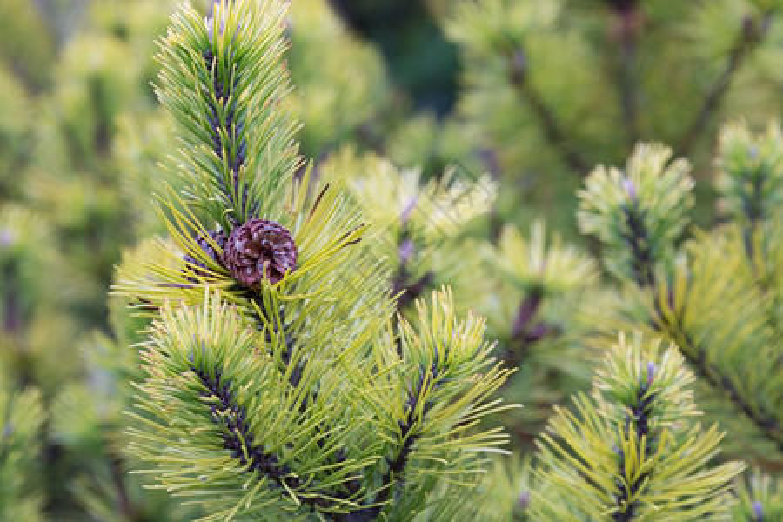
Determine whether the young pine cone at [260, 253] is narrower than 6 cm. Yes
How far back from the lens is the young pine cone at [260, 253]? Depth: 17.8 in.
